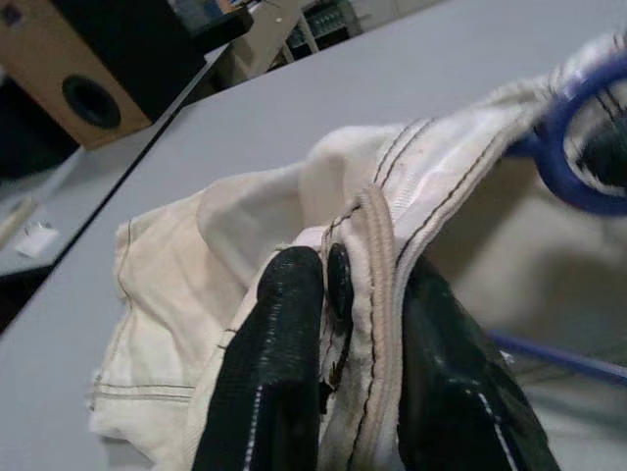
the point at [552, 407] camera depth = 0.166 meters
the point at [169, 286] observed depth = 0.354 meters
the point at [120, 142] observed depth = 0.795 meters
